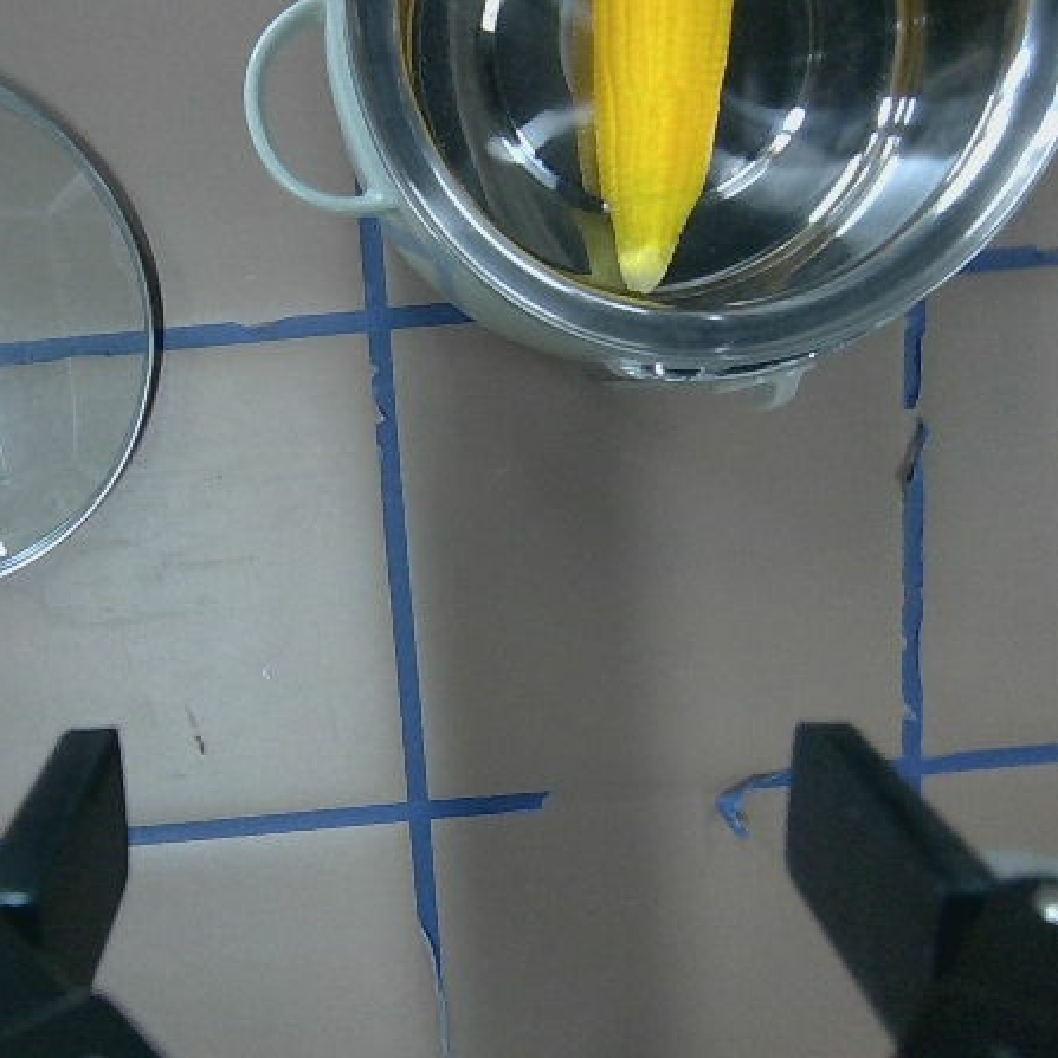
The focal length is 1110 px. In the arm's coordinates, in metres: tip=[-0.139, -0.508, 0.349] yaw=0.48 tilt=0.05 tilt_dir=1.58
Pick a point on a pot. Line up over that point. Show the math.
Pot: at (910, 57)
Going straight down, the gripper lands at: (400, 452)
Offset right in the image ≈ 0.179 m
Offset up in the image ≈ 0.146 m
Image right, in the arm's axes = (cos(yaw), sin(yaw)) = (cos(0.48), sin(0.48)) = (0.887, 0.462)
Image up, in the arm's axes = (-sin(yaw), cos(yaw)) = (-0.462, 0.887)
Move = offset right × image right + offset up × image up = 0.179 × (0.887, 0.462) + 0.146 × (-0.462, 0.887) = (0.091, 0.212) m
New position = tip + move = (-0.139, -0.508) + (0.091, 0.212) = (-0.048, -0.296) m
Length of the move = √(0.091² + 0.212²) = 0.231 m
Lined up before moving (within 0.02 m)? 0.231 ≥ 0.02, so no
